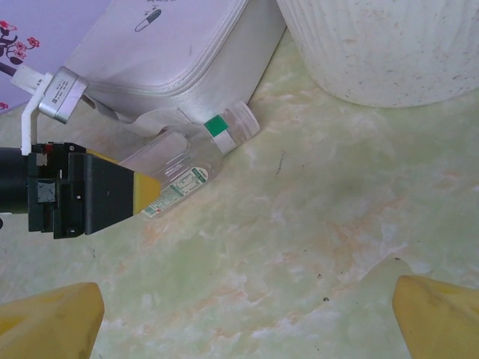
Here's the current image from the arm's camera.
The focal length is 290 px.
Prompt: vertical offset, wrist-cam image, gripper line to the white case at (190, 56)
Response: up 6.3 centimeters

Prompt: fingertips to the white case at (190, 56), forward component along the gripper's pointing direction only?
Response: 23.5 centimeters

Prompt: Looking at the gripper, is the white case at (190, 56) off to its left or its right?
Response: left

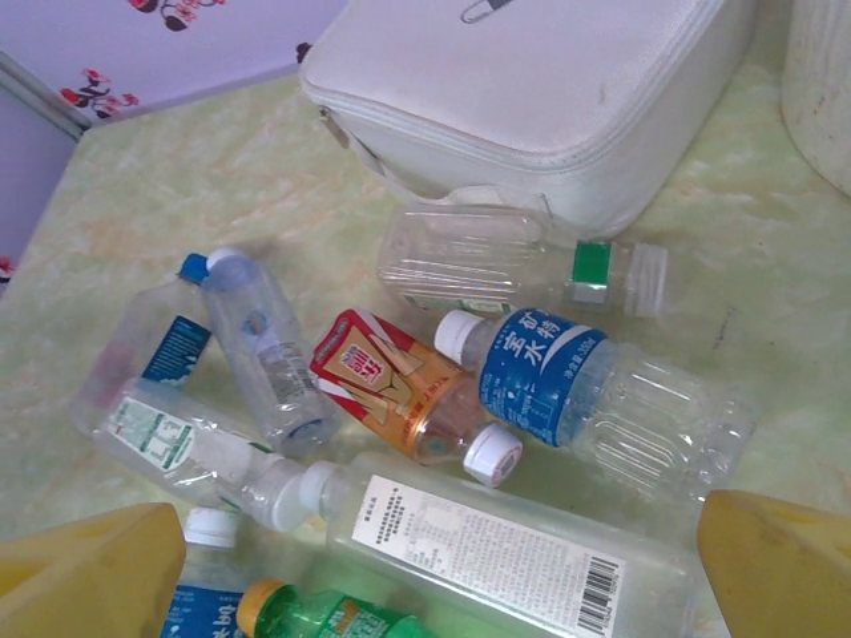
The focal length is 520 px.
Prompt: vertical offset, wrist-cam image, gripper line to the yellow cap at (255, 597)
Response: down 18.3 centimeters

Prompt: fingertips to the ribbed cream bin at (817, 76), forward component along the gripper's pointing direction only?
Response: 21.1 centimeters

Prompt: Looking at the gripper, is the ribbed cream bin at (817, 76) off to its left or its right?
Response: right

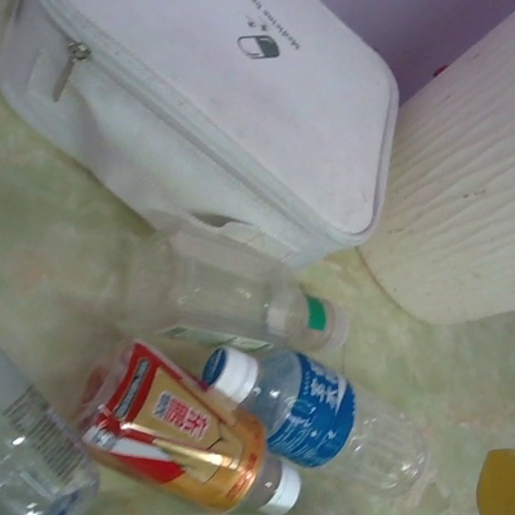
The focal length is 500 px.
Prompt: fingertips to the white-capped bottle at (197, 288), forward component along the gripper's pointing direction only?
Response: 16.9 centimeters

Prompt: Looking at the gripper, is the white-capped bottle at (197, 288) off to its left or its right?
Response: left

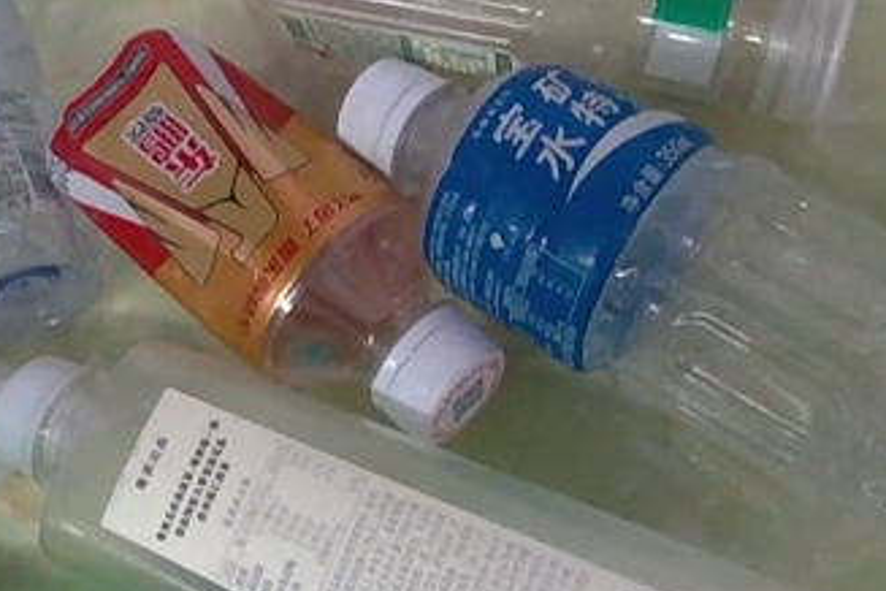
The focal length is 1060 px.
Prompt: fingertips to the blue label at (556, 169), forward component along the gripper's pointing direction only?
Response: 14.3 centimeters

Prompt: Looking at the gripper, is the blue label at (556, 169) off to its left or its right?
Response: right

